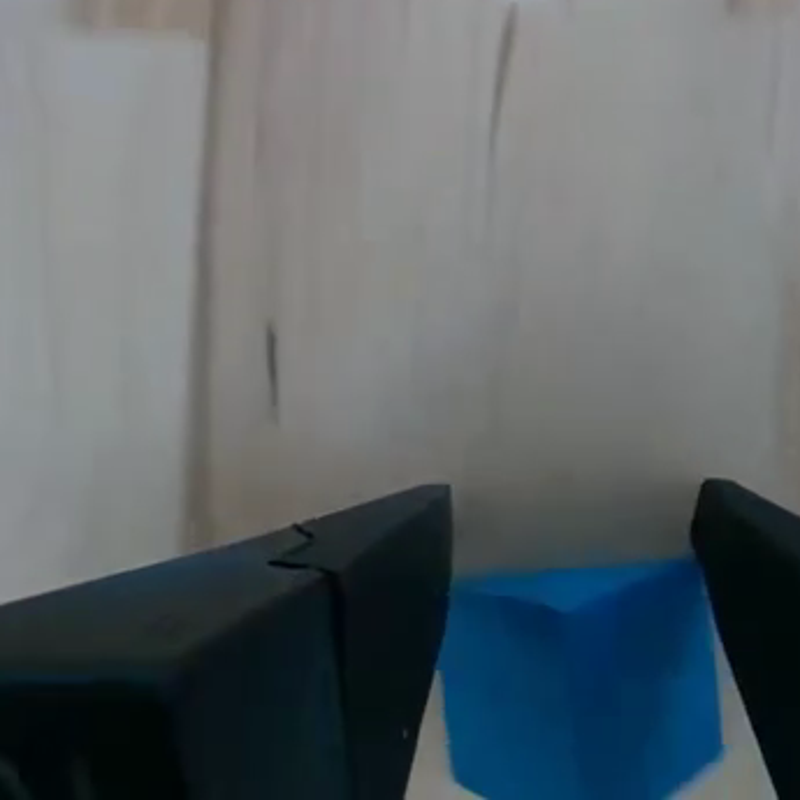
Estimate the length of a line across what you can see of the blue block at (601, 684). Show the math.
True size: about 3.7 cm
Opposite edges: (445, 697), (715, 676)
Size in the image = sqrt((715 - 445)^2 + (697 - 676)^2) = 271 px
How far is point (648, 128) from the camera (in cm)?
10.2
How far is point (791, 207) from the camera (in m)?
0.101
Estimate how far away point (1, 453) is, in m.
0.106
